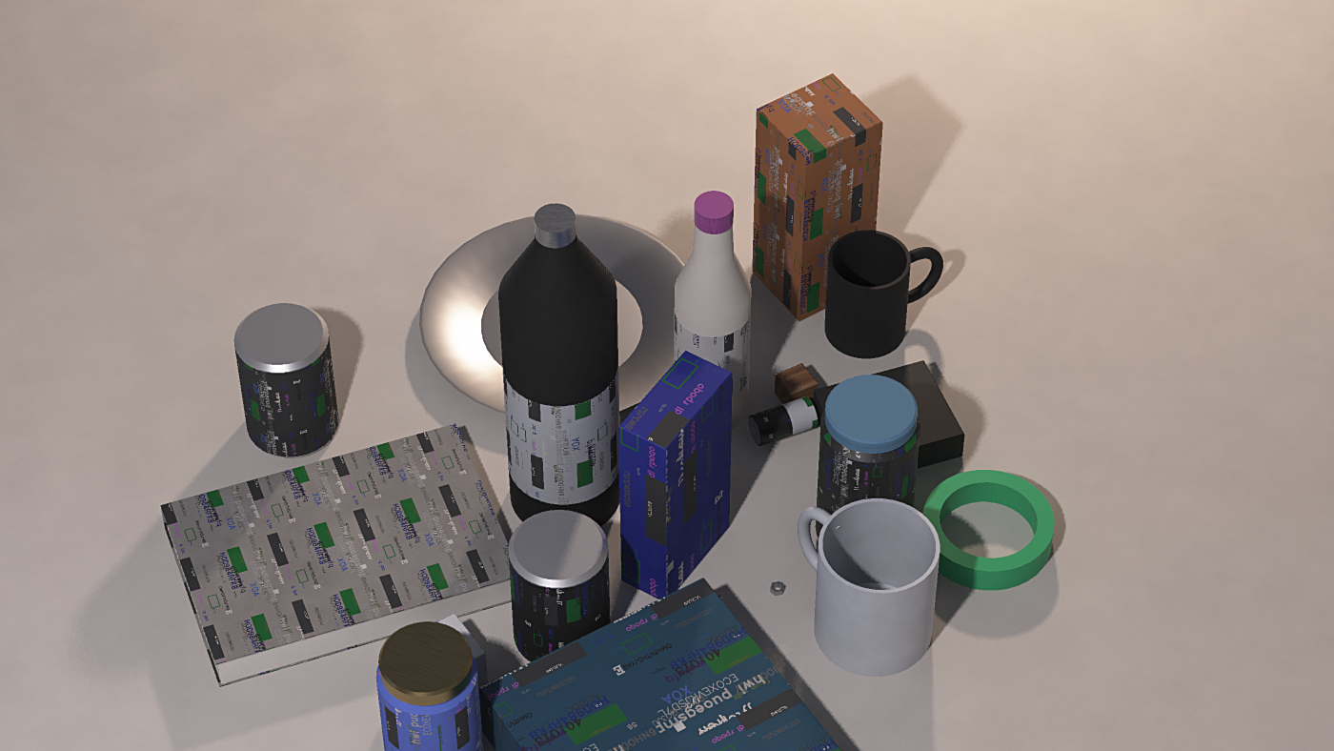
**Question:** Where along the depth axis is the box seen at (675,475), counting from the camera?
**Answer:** Approx. 2.40 metres.

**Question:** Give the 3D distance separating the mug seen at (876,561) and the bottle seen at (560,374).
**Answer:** Approx. 0.29 metres.

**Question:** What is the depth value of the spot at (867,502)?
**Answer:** Approx. 2.43 metres.

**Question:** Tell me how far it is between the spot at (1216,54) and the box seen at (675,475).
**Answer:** Approx. 0.80 metres.

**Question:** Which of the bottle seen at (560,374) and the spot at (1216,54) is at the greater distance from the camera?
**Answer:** The spot at (1216,54).

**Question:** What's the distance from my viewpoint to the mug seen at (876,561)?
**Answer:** Approx. 2.49 metres.

